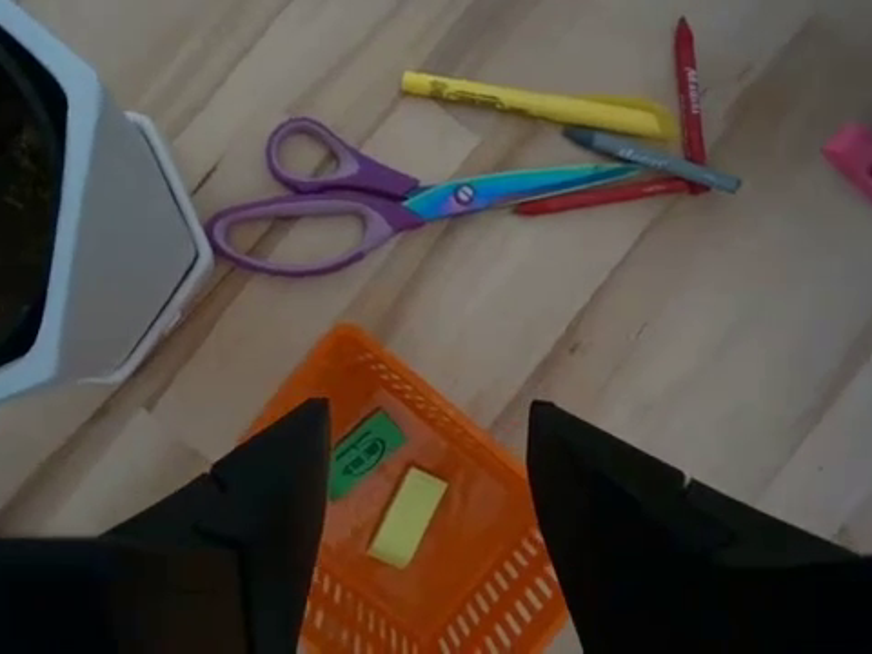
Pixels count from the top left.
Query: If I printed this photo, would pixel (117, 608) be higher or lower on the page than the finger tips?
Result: In the photo, pixel (117, 608) appears lower than the finger tips.
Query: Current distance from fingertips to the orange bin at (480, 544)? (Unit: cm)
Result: Around 20.6 centimeters to the orange bin at (480, 544).
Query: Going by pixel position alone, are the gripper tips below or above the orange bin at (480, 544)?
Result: In the photo, the gripper tips are above the orange bin at (480, 544).
